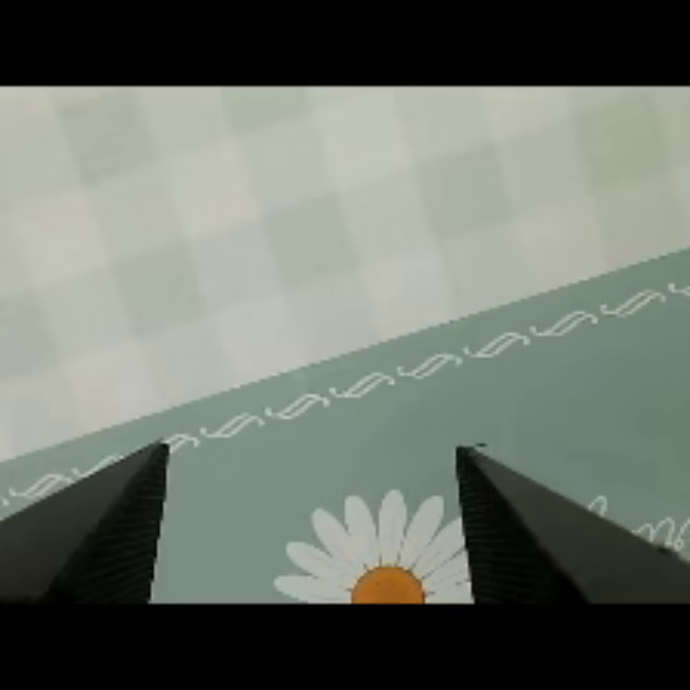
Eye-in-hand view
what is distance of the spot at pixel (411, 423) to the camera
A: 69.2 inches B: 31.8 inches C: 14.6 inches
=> C
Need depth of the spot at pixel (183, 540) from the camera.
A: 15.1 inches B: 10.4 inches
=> A
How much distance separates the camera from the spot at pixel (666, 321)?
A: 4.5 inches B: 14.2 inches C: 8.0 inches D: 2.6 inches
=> B
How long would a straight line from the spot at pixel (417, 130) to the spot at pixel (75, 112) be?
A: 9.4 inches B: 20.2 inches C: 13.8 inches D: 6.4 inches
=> D
